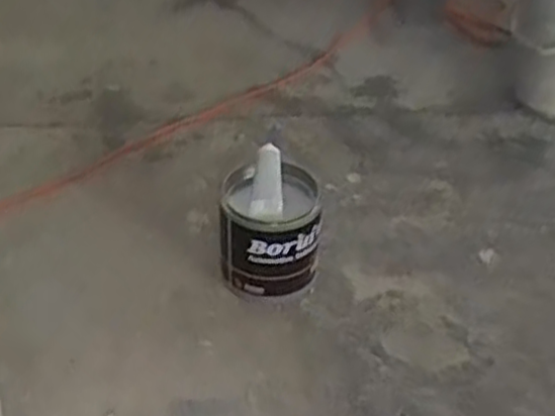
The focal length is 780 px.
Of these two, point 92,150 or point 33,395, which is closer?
point 33,395

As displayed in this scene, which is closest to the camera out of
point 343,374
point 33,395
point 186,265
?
point 33,395

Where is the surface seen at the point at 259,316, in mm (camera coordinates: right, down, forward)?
(-26, 158, 1137)

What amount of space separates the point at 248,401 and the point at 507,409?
0.338m

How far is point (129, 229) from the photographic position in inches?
47.26

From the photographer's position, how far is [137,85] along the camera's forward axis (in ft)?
5.483

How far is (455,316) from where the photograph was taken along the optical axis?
118.0 centimetres

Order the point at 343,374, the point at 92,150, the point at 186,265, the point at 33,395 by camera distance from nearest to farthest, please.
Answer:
the point at 33,395 → the point at 343,374 → the point at 186,265 → the point at 92,150

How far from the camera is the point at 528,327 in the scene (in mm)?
1121

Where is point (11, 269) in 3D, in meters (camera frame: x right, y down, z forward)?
(-0.390, 0.090, 1.138)

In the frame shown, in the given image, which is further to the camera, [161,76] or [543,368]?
[161,76]

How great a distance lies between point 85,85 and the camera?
1713mm

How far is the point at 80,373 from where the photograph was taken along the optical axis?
3.386 feet

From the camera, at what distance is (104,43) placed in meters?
1.661

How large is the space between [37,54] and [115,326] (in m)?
0.854

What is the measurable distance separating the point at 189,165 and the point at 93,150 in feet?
0.599

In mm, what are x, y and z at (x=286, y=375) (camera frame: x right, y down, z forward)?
(12, 229, 1073)

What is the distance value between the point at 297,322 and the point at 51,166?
1.907ft

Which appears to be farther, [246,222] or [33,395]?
[246,222]

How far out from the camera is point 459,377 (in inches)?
42.05

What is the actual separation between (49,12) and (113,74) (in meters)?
0.214

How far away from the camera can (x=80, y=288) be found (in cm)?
110.2

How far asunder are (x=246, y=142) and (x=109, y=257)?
0.385 meters
